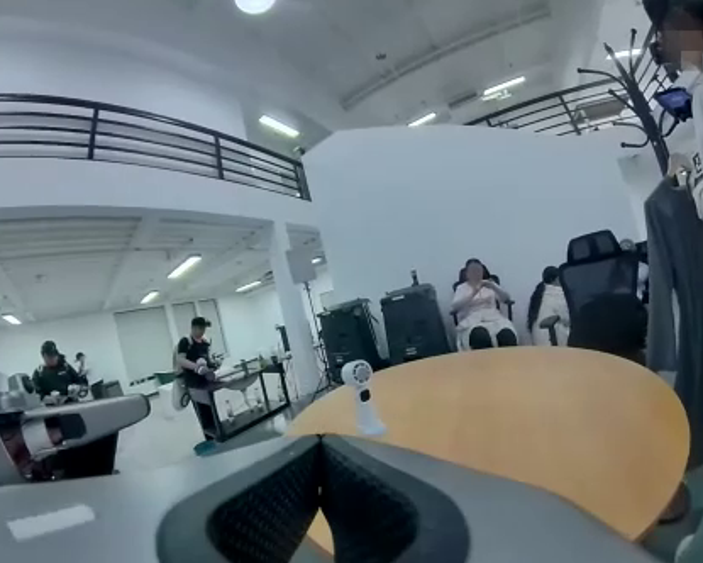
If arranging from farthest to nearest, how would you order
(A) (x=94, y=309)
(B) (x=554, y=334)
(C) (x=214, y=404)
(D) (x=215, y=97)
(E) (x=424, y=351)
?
1. (A) (x=94, y=309)
2. (D) (x=215, y=97)
3. (E) (x=424, y=351)
4. (C) (x=214, y=404)
5. (B) (x=554, y=334)

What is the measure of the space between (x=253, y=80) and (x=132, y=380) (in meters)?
6.563

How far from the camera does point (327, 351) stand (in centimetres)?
273.9

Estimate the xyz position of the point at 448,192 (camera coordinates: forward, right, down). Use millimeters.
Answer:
(2689, 1045, -970)

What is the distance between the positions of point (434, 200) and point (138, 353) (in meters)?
6.699

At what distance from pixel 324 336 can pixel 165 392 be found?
3.246 meters

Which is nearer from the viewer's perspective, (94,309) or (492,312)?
(492,312)

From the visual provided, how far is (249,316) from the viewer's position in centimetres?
602.7

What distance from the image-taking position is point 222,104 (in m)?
2.931

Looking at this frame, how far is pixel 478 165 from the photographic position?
8.259 ft

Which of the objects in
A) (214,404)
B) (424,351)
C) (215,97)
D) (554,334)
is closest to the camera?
(554,334)

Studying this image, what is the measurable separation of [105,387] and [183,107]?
5679mm

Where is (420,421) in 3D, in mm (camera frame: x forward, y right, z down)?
(535, 168, 320)

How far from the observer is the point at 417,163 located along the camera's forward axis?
9.267ft

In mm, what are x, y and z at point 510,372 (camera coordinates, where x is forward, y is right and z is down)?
(646, 459, 245)

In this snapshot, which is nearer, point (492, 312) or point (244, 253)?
point (492, 312)

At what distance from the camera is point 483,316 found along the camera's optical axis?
7.065ft

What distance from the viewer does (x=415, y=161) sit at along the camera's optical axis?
2.836 m

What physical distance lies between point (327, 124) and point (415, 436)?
17.495ft

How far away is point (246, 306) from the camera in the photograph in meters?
6.032

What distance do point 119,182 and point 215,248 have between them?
2009mm

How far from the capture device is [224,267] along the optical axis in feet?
14.328

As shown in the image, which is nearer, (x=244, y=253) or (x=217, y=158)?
(x=217, y=158)
